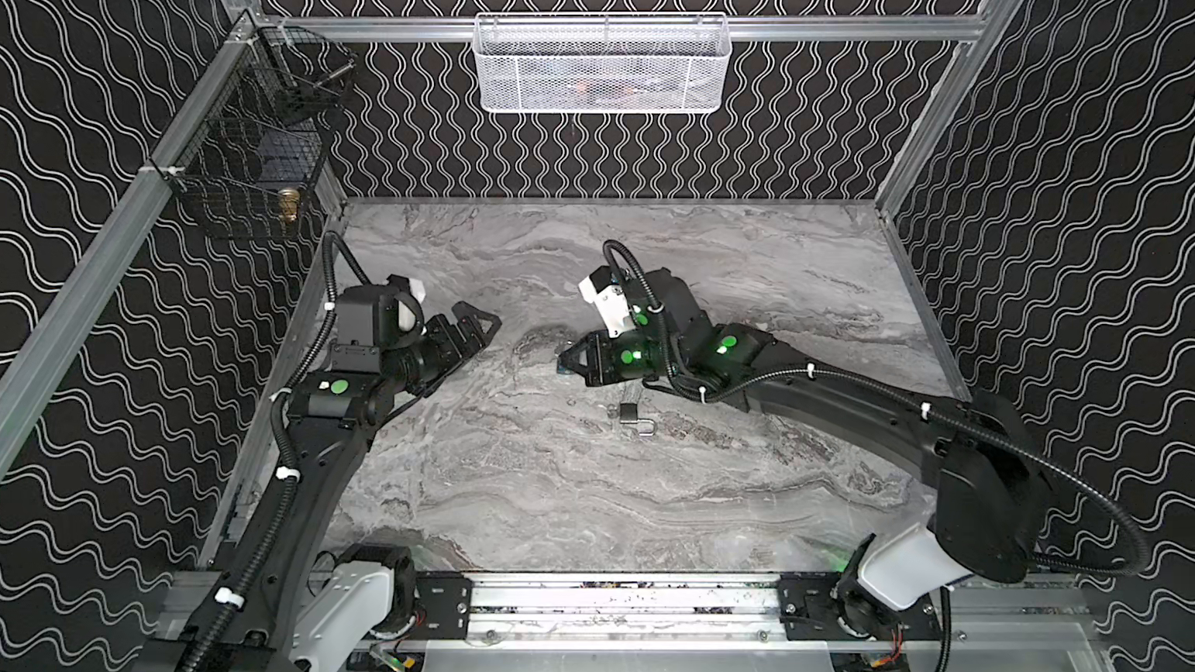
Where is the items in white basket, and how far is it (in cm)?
(581, 87), 97.5 cm
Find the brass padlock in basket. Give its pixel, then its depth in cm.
(287, 198), 82.0 cm
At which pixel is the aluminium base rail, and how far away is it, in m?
(518, 610), 0.769 m
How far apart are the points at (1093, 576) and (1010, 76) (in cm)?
71.7
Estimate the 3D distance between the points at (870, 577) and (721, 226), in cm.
69.9
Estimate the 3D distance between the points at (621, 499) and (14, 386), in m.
0.70
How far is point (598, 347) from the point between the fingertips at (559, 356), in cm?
10.9
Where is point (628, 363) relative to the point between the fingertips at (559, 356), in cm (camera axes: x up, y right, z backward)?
0.8, 8.6, 10.0
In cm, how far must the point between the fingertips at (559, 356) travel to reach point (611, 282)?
13.5
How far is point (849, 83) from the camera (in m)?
1.05
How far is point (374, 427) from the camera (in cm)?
56.8
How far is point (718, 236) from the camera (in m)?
1.17
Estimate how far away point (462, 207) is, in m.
1.22
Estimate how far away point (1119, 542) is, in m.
0.71
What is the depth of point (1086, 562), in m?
0.76
